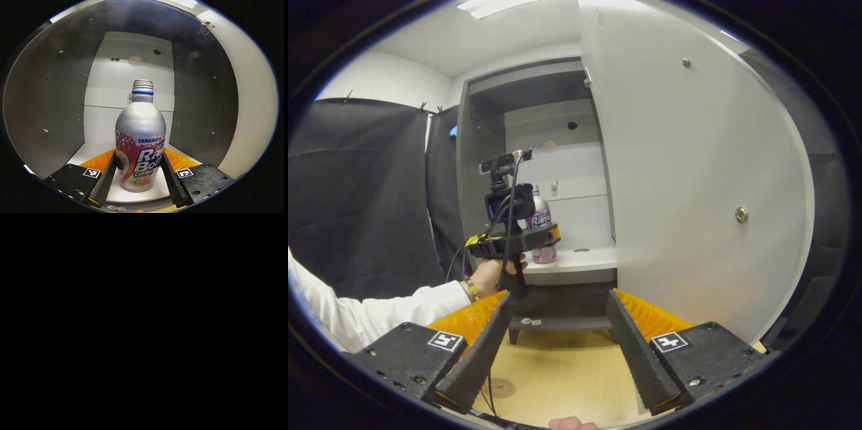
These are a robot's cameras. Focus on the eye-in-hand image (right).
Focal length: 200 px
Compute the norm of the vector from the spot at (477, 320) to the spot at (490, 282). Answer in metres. 0.197 m
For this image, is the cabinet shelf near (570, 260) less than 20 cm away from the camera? No
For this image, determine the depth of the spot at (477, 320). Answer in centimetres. 9.0 cm
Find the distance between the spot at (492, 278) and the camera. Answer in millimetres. 270 mm
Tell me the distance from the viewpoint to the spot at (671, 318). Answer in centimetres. 9.1 cm
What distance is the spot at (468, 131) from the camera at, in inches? 17.4 in
